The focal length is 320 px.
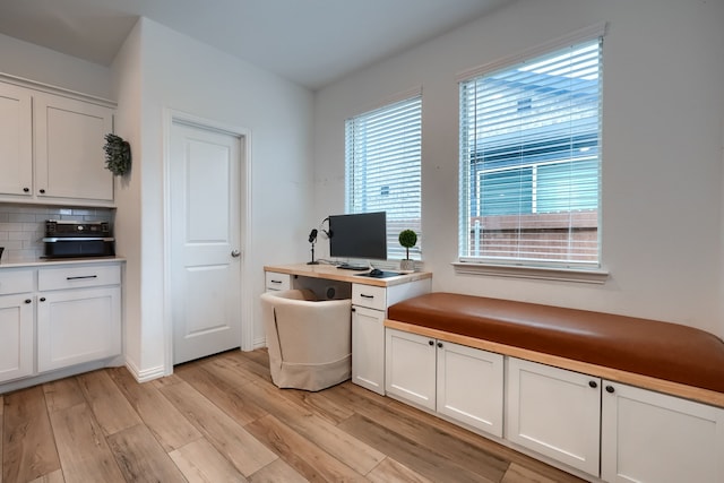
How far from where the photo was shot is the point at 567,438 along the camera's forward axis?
1.52 meters

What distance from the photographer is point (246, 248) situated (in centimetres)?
309

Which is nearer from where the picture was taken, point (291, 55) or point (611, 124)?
point (611, 124)

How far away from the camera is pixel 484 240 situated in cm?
246

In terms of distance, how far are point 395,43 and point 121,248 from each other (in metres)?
3.02

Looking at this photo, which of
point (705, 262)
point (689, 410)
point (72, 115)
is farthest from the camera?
point (72, 115)

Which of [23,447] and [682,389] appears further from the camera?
[23,447]

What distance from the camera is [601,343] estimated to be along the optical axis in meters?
1.44

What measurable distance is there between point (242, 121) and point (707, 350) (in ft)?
11.5

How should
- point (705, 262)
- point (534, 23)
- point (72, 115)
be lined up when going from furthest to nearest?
1. point (72, 115)
2. point (534, 23)
3. point (705, 262)

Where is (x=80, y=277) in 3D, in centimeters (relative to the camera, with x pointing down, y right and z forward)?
(29, -223, 250)

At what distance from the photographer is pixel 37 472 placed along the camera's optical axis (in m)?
1.50

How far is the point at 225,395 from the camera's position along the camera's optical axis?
7.32 ft

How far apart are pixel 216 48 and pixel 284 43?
622 mm

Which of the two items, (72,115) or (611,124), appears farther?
(72,115)

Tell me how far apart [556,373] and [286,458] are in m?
1.40

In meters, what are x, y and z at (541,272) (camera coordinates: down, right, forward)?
(0.21, 1.22, 2.15)

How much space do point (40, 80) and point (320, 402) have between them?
11.5ft

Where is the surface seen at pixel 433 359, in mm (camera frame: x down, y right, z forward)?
(734, 448, 1972)

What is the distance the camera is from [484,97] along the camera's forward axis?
8.02 feet

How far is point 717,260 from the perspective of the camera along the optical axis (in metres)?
1.63

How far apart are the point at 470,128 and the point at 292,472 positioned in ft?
8.35

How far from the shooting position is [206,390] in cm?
230
